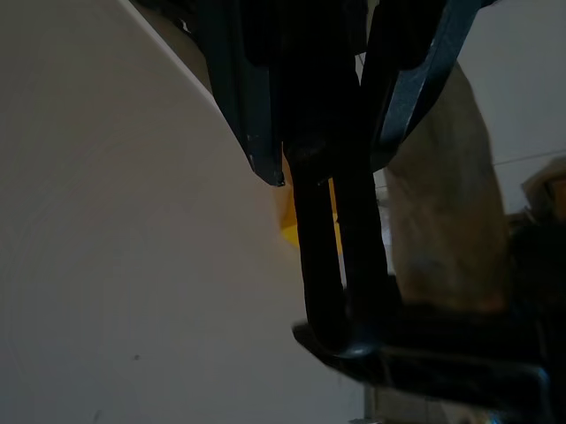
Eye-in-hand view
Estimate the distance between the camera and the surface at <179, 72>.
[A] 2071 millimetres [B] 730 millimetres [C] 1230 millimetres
[B]
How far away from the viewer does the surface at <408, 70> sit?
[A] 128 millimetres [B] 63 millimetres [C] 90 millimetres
[B]
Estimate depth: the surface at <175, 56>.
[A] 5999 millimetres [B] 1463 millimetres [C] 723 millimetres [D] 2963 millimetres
[C]
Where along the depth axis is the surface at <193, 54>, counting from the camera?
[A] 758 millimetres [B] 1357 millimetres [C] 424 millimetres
[A]
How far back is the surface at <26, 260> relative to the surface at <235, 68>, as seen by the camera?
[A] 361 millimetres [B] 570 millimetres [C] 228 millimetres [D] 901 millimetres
[A]
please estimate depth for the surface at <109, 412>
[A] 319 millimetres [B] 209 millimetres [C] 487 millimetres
[C]
